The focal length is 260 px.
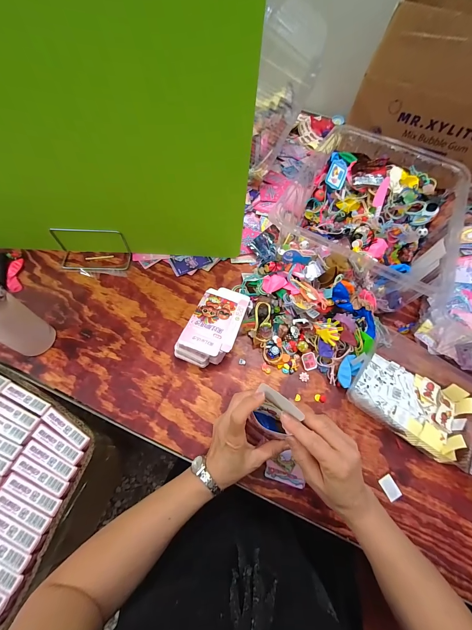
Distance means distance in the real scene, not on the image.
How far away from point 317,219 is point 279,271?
201 millimetres

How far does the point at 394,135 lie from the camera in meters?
0.751

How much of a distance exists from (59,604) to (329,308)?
1.798ft

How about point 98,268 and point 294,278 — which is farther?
point 98,268

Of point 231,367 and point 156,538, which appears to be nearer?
point 156,538

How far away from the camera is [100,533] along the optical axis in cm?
31.6

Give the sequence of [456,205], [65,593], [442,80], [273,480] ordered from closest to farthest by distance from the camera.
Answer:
[65,593], [273,480], [456,205], [442,80]

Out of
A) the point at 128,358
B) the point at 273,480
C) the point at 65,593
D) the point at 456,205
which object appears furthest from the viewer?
the point at 456,205

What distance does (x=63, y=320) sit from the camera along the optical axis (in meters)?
0.530

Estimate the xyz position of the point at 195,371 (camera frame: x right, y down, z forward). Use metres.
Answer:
(-0.077, 0.108, 0.494)

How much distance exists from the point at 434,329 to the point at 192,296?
0.506 meters

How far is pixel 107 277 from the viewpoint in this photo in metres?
0.583

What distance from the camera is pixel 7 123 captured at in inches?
20.89

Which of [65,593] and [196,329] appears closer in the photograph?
[65,593]

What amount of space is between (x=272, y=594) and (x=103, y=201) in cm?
87.1

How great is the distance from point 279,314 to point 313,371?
0.424ft

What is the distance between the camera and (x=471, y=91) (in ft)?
2.087

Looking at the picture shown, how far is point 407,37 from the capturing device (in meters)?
0.598

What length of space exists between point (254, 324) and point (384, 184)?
45.6 cm

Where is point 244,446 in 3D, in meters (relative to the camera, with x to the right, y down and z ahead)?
(0.011, 0.171, 0.338)

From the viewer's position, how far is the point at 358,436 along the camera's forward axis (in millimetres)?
457

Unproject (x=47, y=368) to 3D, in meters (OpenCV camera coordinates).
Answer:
(-0.352, 0.100, 0.485)

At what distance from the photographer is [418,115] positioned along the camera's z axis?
70.1cm
